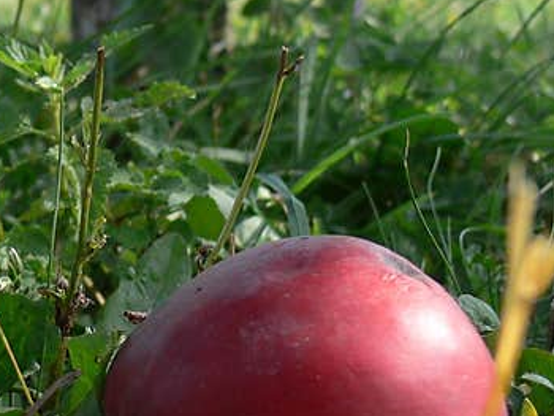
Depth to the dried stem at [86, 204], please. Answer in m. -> 0.477
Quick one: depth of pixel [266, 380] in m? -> 0.418
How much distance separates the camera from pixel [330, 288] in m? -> 0.427
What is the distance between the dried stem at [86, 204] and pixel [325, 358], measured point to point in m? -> 0.085
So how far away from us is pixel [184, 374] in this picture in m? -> 0.427
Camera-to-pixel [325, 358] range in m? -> 0.417
